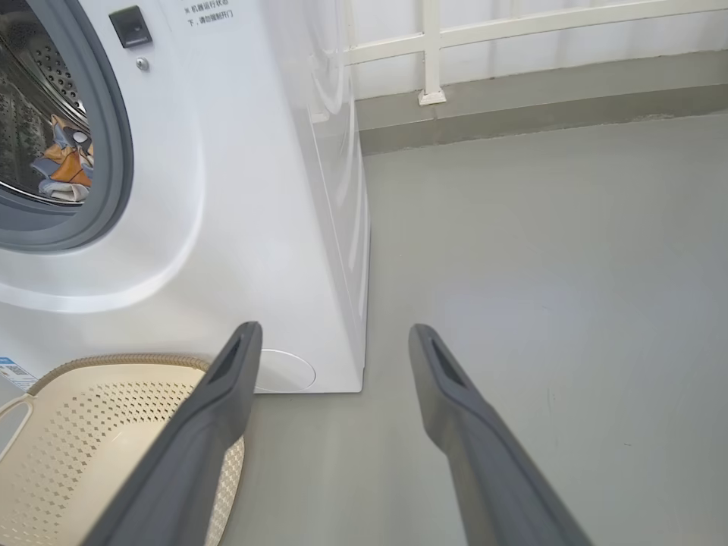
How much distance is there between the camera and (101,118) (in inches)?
10.19

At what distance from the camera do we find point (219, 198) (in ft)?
0.952

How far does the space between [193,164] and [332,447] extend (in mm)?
366

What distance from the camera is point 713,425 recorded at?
1.431 ft

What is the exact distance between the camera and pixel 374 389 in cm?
51.6

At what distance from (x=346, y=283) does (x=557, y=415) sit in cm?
30.3

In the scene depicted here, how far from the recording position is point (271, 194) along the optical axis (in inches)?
11.30

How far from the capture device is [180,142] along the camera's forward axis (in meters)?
0.274

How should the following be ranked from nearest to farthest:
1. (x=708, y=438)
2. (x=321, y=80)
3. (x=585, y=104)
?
(x=321, y=80), (x=708, y=438), (x=585, y=104)

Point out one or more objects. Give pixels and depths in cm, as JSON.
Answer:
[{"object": "white railing", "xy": [429, 54], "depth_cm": 97.0}, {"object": "basket", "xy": [88, 447], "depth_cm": 47.8}]

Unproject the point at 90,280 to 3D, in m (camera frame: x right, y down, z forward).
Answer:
(-0.303, 0.008, 0.382)

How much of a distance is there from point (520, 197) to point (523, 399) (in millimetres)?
470

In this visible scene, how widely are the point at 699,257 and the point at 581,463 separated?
42.0cm

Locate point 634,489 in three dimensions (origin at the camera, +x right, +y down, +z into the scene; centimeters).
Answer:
(27.5, 22.1, 40.0)

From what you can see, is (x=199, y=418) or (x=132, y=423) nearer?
(x=199, y=418)

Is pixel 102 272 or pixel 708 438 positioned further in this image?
pixel 708 438

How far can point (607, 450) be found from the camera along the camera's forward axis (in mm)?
431

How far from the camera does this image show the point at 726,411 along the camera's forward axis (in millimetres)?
445
